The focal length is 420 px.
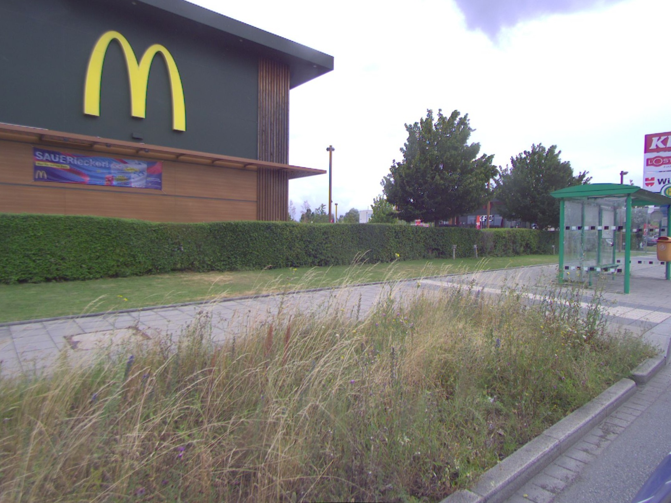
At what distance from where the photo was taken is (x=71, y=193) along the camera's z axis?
47.4 ft

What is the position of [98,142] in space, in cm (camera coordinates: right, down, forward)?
(-809, -360, 1446)

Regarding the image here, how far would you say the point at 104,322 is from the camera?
5.79m

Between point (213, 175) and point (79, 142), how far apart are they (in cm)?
477

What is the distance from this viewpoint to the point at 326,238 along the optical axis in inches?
538

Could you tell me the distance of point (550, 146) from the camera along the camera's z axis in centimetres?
2386

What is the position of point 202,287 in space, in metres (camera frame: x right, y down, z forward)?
(-2.72, 0.71, 8.65)

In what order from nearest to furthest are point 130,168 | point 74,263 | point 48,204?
point 74,263
point 48,204
point 130,168

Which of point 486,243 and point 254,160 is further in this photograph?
point 486,243

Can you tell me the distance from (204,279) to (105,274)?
230 cm

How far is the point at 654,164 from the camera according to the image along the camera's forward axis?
7575 centimetres

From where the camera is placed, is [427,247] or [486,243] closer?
[427,247]

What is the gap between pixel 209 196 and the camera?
57.4 ft

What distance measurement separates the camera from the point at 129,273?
10.1 m

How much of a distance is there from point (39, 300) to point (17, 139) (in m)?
9.24

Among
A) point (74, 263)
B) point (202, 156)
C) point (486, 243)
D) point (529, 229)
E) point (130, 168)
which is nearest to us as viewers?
point (74, 263)

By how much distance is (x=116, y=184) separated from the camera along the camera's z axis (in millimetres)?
15286

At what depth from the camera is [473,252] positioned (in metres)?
19.2

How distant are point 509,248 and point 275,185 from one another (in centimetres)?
1284

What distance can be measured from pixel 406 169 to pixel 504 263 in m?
5.44

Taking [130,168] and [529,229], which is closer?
[130,168]

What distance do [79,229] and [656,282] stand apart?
1471cm

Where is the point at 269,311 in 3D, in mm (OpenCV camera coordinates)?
(-1042, 916, 6658)
